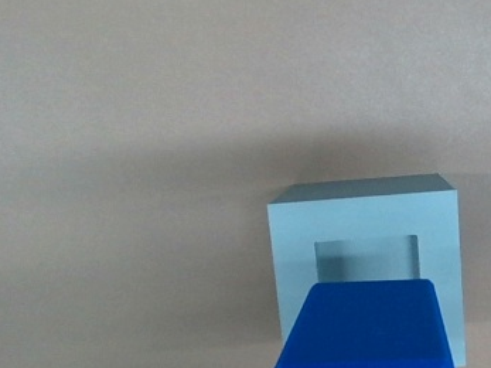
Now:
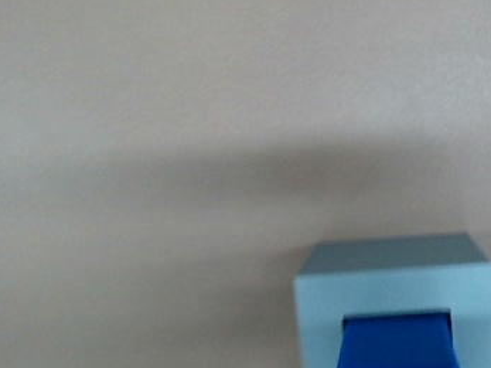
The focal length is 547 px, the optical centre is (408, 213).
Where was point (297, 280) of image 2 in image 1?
[271, 210]
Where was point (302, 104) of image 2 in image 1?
[275, 48]
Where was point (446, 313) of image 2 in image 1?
[413, 242]
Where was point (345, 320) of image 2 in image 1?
[318, 250]
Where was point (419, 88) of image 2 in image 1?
[391, 33]
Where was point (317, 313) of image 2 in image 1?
[290, 243]
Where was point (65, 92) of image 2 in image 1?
[40, 35]
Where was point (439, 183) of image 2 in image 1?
[411, 126]
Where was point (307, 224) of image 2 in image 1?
[283, 167]
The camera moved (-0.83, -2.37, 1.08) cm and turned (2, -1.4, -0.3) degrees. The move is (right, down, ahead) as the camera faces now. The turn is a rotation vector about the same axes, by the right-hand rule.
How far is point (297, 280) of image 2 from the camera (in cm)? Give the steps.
Match in image 1: (271, 210)
Lens distortion: small
Corrected for the turn = (271, 210) rotated by (-2, 1.4, 0.3) degrees = (285, 228)
Parallax in y = 228 - 280 = -52 px
Pixels from centre = 228 - 213 = 15 px
Depth = (focal length · move down - pixels from centre · move ahead) / parallax = (547 · (-2.37) - 15 · 1.08) / (-52) = (-1296.39 - 16.2) / (-52) = -1312.59 / (-52) = 25.2 cm
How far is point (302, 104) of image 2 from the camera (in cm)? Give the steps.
Match in image 1: (275, 48)
Lens distortion: small
Corrected for the turn = (275, 48) rotated by (-2, 1.4, 0.3) degrees = (291, 69)
Parallax in y = 69 - 104 = -35 px
Pixels from centre = 69 - 213 = -144 px
Depth = (focal length · move down - pixels from centre · move ahead) / parallax = (547 · (-2.37) - (-144) · 1.08) / (-35) = (-1296.39 - (-155.52)) / (-35) = -1140.87 / (-35) = 32.6 cm
